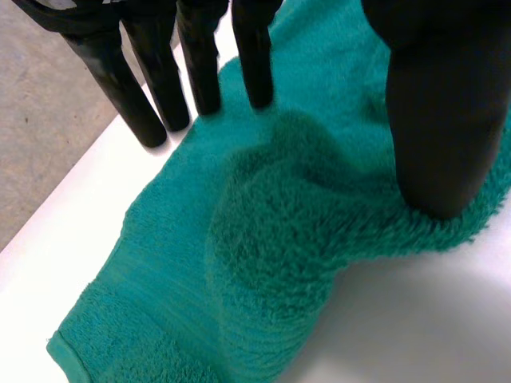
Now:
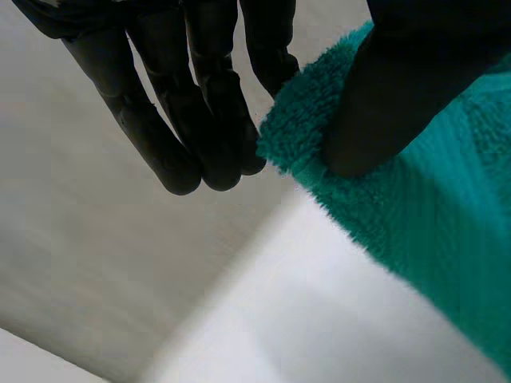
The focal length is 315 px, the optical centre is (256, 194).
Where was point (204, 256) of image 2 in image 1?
[13, 180]
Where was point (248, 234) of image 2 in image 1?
[69, 154]
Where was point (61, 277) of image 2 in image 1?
out of view
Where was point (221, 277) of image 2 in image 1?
[40, 202]
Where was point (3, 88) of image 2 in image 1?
out of view
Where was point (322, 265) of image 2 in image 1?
[117, 176]
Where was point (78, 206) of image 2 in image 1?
out of view
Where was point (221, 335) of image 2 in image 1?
[22, 258]
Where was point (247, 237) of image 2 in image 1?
[68, 158]
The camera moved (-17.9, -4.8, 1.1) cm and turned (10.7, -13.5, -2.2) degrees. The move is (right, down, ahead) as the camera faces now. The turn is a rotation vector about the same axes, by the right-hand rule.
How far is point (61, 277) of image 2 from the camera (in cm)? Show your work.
In image 1: out of view, so can't triangulate
Depth by eye ≈ 49.7 cm
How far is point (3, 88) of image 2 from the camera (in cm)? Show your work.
In image 1: out of view, so can't triangulate
Depth by eye ≈ 44.0 cm
